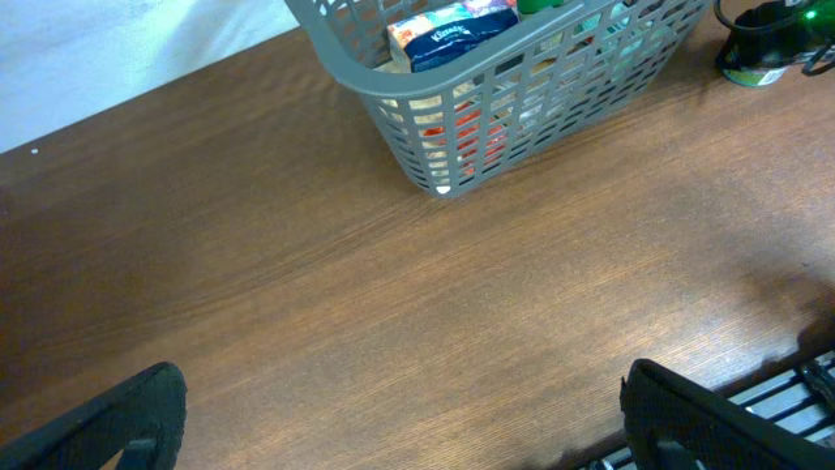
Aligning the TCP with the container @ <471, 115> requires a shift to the right.
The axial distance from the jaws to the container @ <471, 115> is 12.7 in.
